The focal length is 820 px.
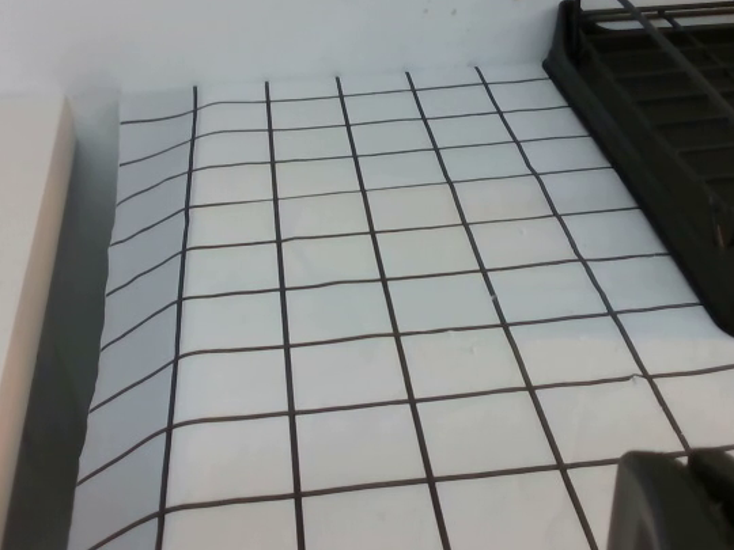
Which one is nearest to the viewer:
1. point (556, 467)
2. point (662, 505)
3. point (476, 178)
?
point (662, 505)

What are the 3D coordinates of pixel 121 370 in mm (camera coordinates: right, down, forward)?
(-105, 41, 355)

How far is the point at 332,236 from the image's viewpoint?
16.60 inches

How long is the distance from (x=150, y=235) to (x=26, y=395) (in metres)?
0.109

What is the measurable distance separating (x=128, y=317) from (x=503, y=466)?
7.28 inches

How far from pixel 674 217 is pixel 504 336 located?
113 mm

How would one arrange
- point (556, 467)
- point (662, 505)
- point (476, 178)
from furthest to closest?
point (476, 178), point (556, 467), point (662, 505)

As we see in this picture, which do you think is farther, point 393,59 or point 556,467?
point 393,59

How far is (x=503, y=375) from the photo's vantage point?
0.345 metres

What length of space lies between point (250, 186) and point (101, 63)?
15.6 cm

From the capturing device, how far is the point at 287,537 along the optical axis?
0.285 metres

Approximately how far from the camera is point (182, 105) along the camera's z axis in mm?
537

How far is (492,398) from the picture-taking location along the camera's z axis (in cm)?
33.6

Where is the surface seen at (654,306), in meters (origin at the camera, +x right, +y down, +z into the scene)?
(0.131, 0.014, 0.380)

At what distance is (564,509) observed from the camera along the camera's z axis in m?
0.294

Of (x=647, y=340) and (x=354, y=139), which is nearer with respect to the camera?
(x=647, y=340)

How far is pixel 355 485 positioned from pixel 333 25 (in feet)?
1.113

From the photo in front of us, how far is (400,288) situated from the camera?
0.390m

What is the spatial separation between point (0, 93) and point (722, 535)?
1.804ft

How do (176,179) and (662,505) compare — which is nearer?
(662,505)

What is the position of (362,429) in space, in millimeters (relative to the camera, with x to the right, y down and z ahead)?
(-2, 61, 322)

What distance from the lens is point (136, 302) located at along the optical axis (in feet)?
1.276

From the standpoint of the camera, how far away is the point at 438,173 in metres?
0.469
